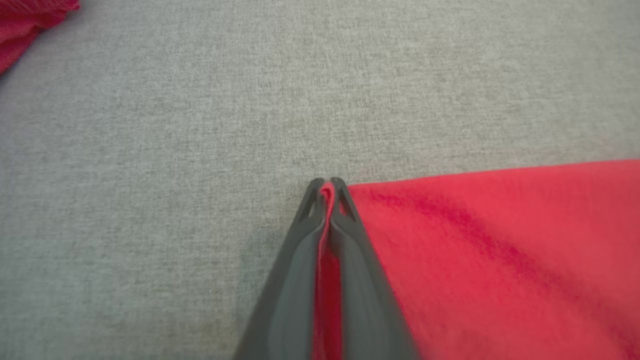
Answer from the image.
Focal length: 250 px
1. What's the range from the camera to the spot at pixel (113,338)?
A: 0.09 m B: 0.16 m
A
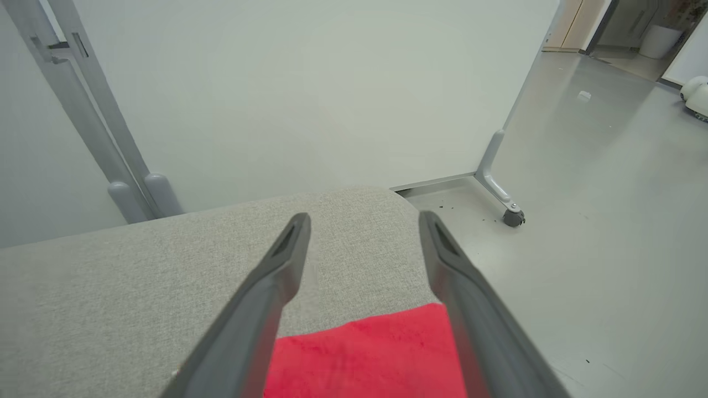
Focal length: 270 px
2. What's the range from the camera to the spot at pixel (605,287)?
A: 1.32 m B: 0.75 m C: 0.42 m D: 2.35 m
B
